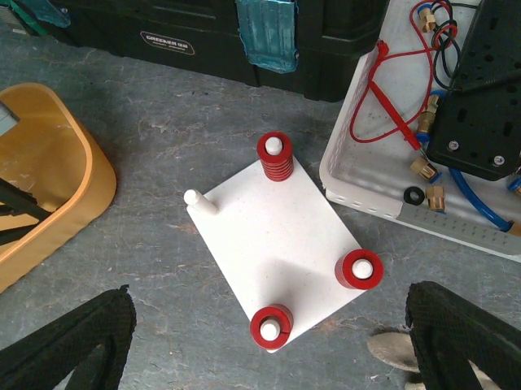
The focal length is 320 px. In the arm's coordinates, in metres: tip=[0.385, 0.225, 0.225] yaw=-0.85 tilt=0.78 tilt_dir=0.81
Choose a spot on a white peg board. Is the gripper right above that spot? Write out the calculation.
White peg board: at (277, 236)
Going straight down, the gripper lands at: (284, 298)
Error right in the picture ≈ -0.006 m
Error up in the picture ≈ 0.056 m
Picture right, in the arm's axes = (cos(yaw), sin(yaw)) = (cos(-0.85), sin(-0.85)) = (0.660, -0.751)
Picture up, in the arm's axes = (-sin(yaw), cos(yaw)) = (0.751, 0.660)
Move = error right * picture right + error up * picture up = -0.006 * (0.660, -0.751) + 0.056 * (0.751, 0.660) = (0.038, 0.041) m
Target = tip + move = (0.385, 0.225) + (0.038, 0.041) = (0.423, 0.266) m
Distance to move = sqrt(0.038^2 + 0.041^2) = 0.056 m
Lined up (within 0.02 m)? 0.056 >= 0.02, so no
